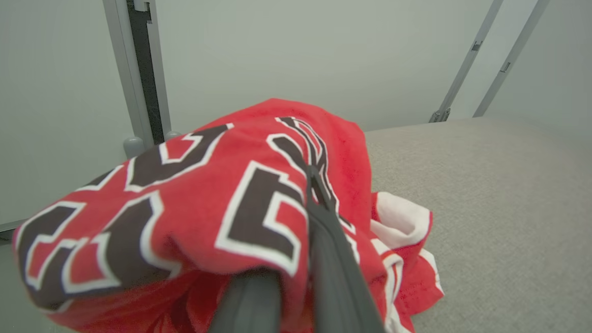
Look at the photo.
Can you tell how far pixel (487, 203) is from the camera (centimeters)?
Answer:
30.9cm
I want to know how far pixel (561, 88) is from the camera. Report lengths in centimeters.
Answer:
68.0cm
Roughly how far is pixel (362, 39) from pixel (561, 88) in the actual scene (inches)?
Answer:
24.7in
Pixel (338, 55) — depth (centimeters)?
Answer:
63.3cm
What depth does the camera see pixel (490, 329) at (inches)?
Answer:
7.3in
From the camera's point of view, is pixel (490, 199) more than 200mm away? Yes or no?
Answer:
yes
